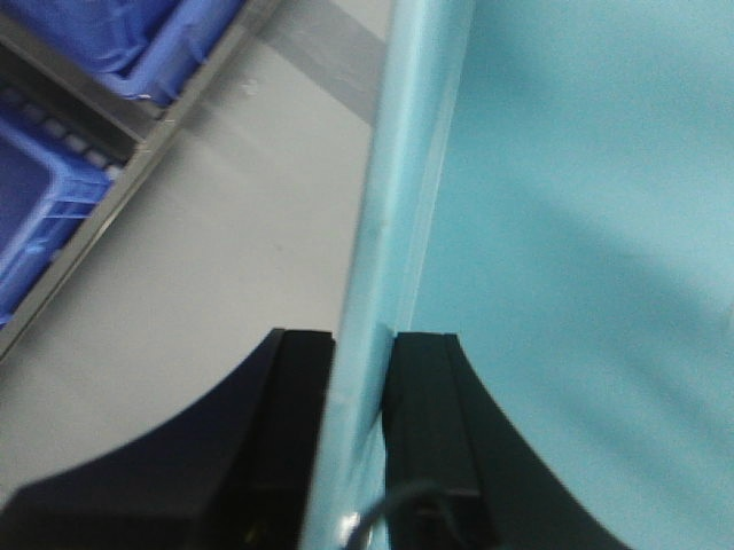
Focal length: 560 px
A string stretched from the light blue bin located at (574,229) to point (705,358) would measure 5.8 centimeters.
Point (426,276) lies at a distance from point (399,89) of about 9.4 centimeters.
The photo places point (579,435) at a depth of 18.2 centimeters.
The depth of the light blue bin located at (574,229) is 17.3 centimeters.
The distance between the lens and point (705,358) is 17.6 centimeters.
Point (399,89) and point (426,276) differ in depth, and the closer of them is point (399,89).
